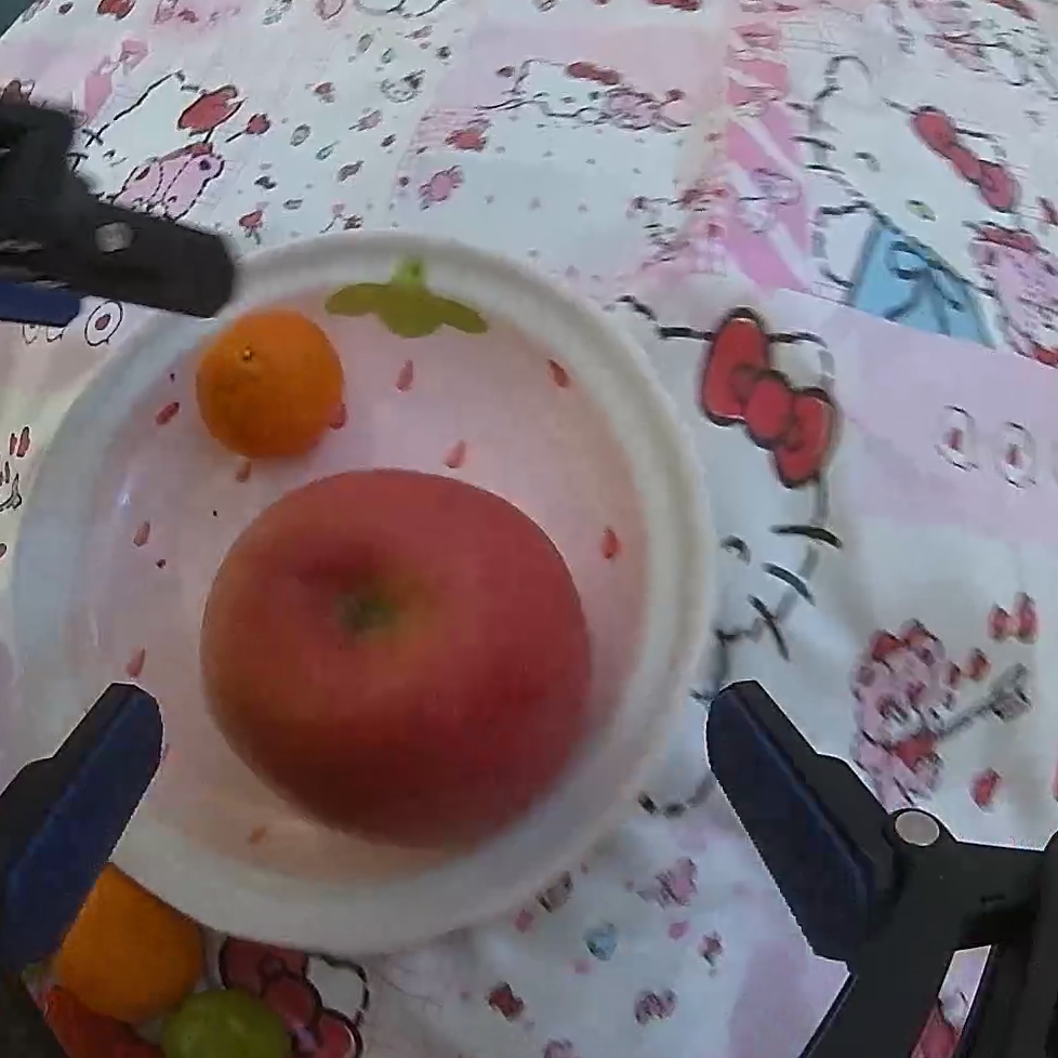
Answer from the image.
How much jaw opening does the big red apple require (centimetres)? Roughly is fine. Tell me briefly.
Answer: Somewhere near 8cm.
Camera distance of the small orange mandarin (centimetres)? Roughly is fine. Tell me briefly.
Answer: About 18cm from the camera.
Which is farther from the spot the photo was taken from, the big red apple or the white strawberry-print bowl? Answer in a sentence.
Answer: The white strawberry-print bowl is the farther one.
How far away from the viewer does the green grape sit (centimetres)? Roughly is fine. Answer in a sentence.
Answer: I'd say 12cm.
